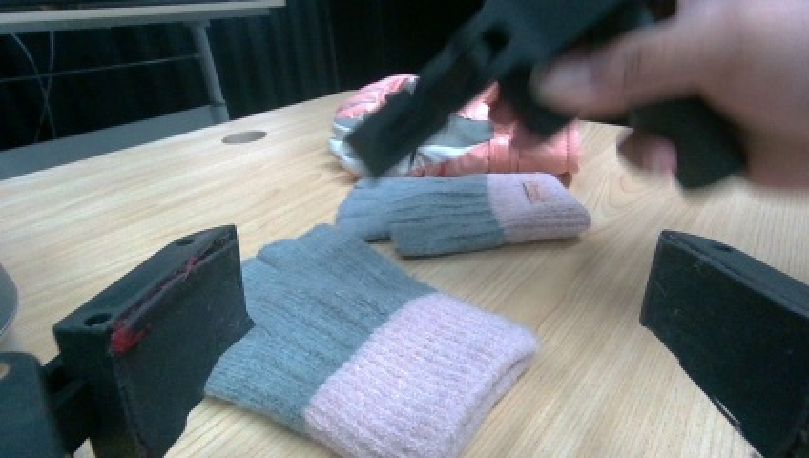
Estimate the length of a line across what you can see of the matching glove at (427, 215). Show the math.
Physical size ≈ 15.6 cm
Edge pixels: (338, 219), (586, 210)
Size in the image = √((586 − 338)² + (219 − 210)²) = 248 px
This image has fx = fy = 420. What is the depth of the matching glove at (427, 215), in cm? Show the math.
Depth = focal length × physical size ÷ size in the image = 420 × 15.6 ÷ 248 = 26.4 cm
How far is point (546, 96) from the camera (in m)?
0.145
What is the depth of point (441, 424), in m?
0.132
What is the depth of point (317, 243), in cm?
22.7
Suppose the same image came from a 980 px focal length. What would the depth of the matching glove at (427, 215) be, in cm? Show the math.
Depth = focal length × physical size ÷ size in the image = 980 × 15.6 ÷ 248 = 61.6 cm
